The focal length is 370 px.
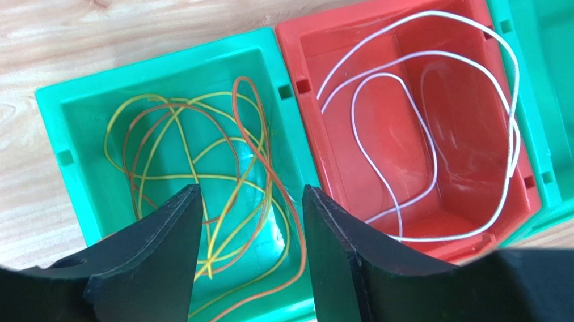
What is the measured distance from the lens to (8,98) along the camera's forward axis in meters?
0.22

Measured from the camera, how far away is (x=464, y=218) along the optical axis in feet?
0.90

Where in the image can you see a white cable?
(423, 119)

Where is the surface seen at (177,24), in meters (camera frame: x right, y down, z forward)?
(-0.077, -0.096, 0.248)

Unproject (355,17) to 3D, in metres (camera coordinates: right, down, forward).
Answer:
(0.036, -0.077, 0.197)

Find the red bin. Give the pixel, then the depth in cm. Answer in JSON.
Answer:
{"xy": [304, 42], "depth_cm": 20.7}

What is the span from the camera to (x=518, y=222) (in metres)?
0.23

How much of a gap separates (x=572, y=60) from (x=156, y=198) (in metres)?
0.33

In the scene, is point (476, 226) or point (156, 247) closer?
point (156, 247)

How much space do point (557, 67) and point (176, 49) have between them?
29.6 cm

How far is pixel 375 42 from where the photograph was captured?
276mm

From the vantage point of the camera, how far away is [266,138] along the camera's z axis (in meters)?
0.23

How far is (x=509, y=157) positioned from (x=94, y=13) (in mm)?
275

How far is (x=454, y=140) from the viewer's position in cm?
26.5

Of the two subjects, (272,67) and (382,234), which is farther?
(272,67)

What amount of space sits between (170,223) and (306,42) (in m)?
0.15

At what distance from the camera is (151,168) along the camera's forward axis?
0.793 feet

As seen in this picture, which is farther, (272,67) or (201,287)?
(201,287)

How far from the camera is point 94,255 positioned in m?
0.07
